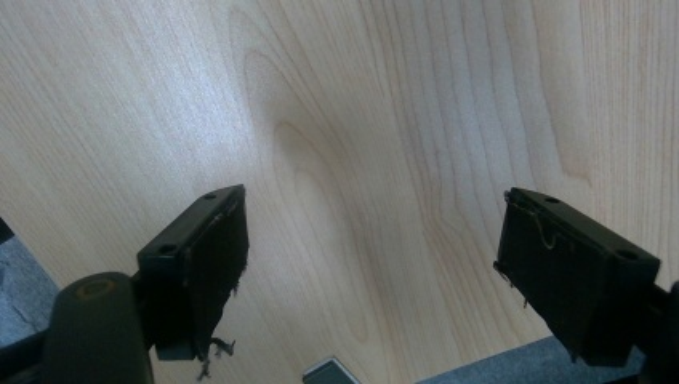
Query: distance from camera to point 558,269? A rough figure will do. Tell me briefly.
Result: Around 79 mm.
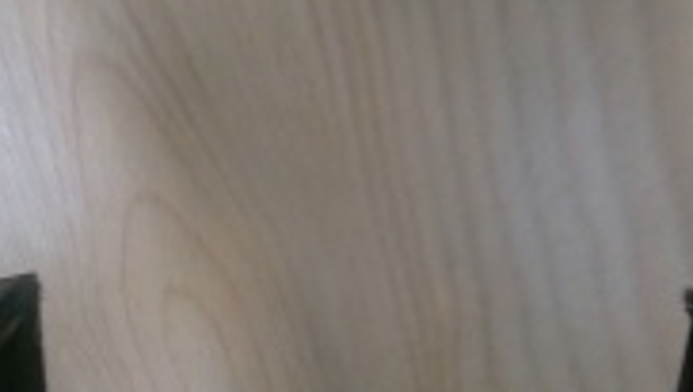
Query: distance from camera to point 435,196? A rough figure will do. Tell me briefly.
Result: Around 180 mm.
